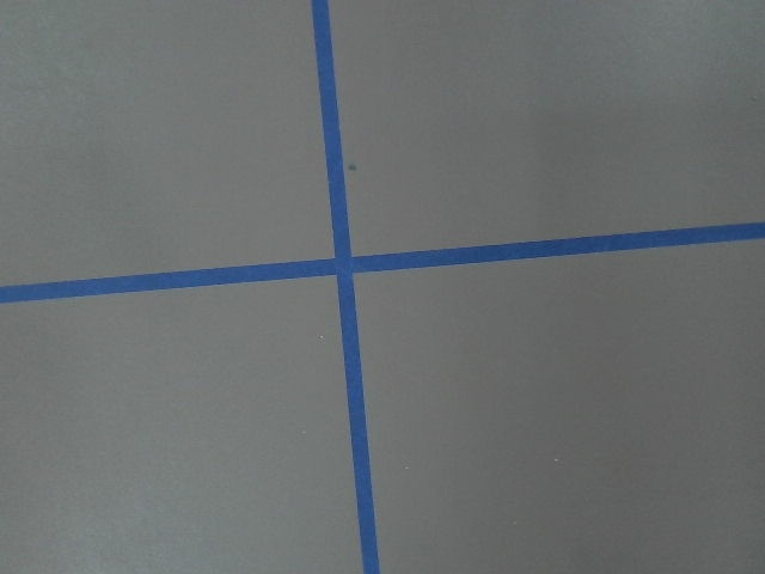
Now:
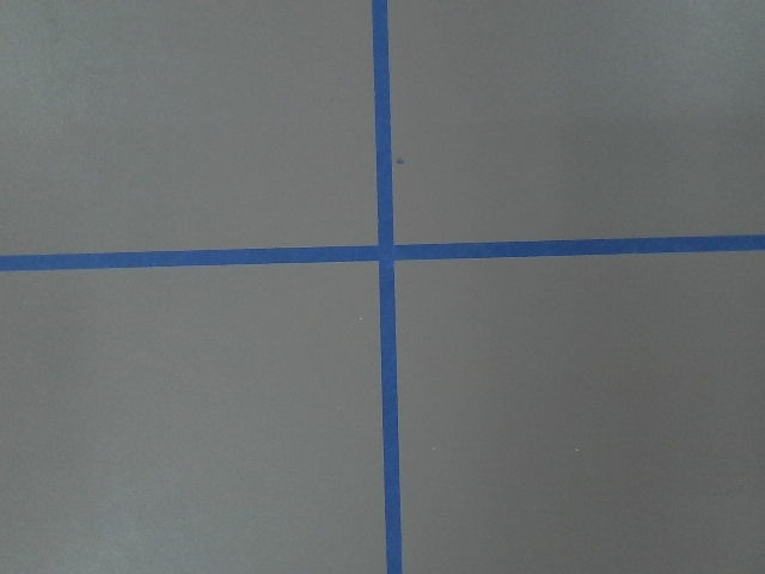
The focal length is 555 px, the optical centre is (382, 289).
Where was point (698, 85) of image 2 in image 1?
[664, 68]
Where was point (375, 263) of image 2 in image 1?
[333, 277]
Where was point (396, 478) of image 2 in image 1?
[369, 501]
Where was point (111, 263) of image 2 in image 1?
[52, 294]
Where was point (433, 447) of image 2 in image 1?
[405, 466]
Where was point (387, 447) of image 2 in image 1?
[358, 469]
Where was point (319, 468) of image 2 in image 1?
[288, 495]
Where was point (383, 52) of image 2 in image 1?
[327, 50]
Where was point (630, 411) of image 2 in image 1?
[609, 416]
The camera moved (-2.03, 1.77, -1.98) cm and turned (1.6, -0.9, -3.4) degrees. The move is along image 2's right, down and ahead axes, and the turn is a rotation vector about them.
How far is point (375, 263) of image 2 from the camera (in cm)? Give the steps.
Match in image 1: (333, 277)
Lens distortion: small
Without the rotation = (333, 277) rotated by (-1.6, 0.9, 3.4) degrees = (342, 290)
Parallax in x = 342 − 375 = -33 px
Pixels from centre = 342 − 382 = -40 px
Depth = (focal length × move right − pixels from centre × move ahead) / parallax = (555 × (-2.03) − (-40) × (-1.98)) / (-33) = (-1126.65 − 79.2) / (-33) = -1205.85 / (-33) = 36.5 cm
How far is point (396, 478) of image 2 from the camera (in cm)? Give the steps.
Match in image 1: (369, 501)
Lens distortion: small
Without the rotation = (369, 501) rotated by (-1.6, 0.9, 3.4) degrees = (364, 518)
Parallax in y = 518 − 478 = 40 px
Pixels from centre = 518 − 289 = 229 px
Depth = (focal length × move down − pixels from centre × move ahead) / parallax = (555 × 1.77 − 229 × (-1.98)) / 40 = (982.35 − (-453.42)) / 40 = 1435.77 / 40 = 35.9 cm
